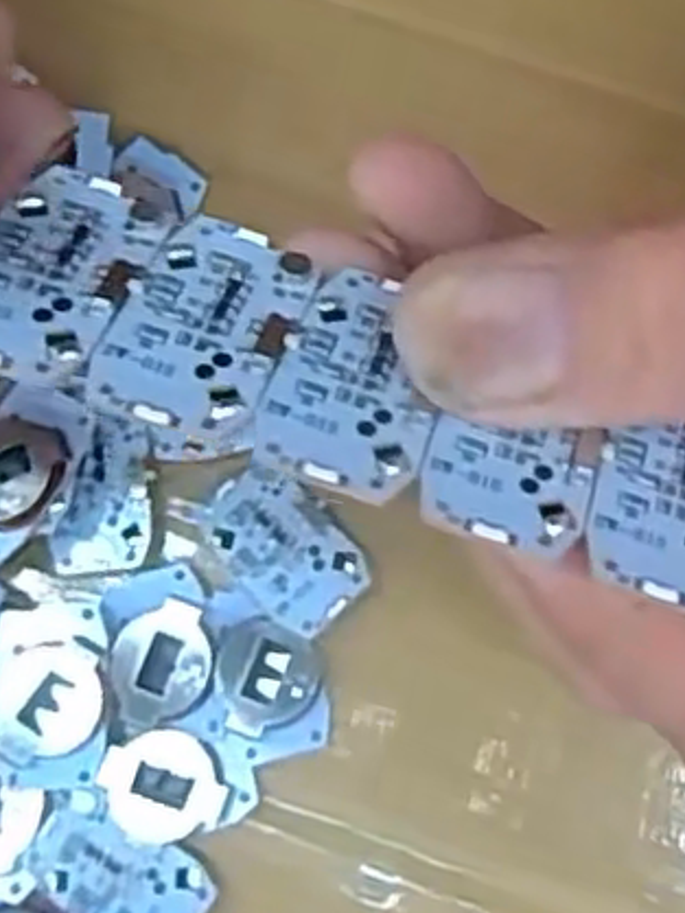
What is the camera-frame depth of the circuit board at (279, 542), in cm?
21.5
